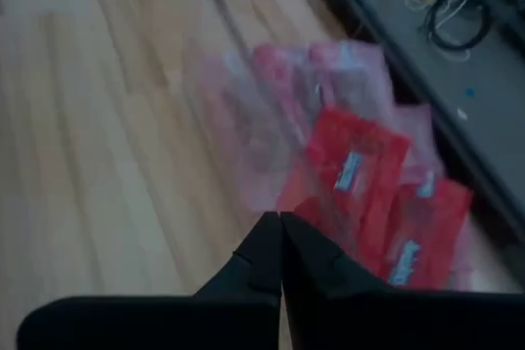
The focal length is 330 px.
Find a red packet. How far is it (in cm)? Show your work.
Location: (433, 202)
Edges: (388, 222), (456, 242)
Size in pixels = sqrt((456 - 388)^2 + (242 - 222)^2) = 71 px
True size ≈ 3.8 cm
Depth = focal length * true size / size in pixels = 330 * 3.8 / 71 = 17.7 cm
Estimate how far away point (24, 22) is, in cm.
21.6
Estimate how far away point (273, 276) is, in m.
0.065
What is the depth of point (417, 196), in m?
0.180
